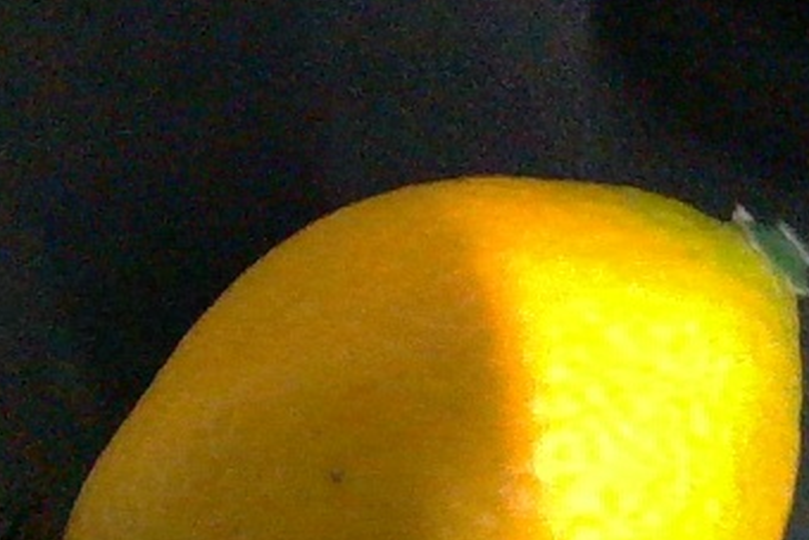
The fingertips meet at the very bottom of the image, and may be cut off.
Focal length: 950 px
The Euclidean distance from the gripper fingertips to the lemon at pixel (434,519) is 3.0 cm.
